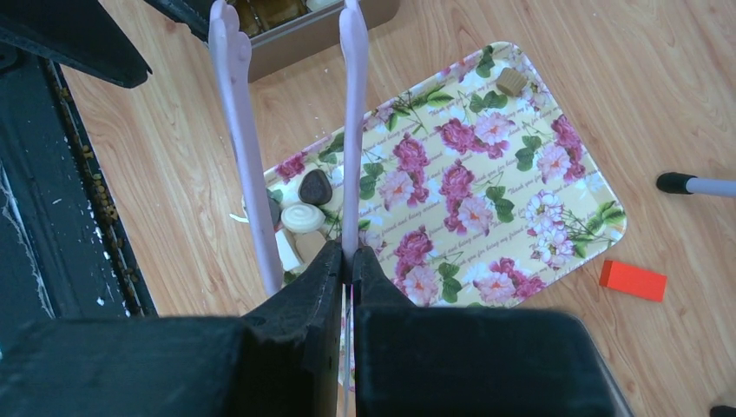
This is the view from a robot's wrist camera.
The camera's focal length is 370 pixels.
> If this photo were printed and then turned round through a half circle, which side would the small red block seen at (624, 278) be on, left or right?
left
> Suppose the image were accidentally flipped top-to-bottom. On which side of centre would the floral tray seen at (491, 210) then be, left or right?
right
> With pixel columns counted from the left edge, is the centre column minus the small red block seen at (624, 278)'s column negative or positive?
negative
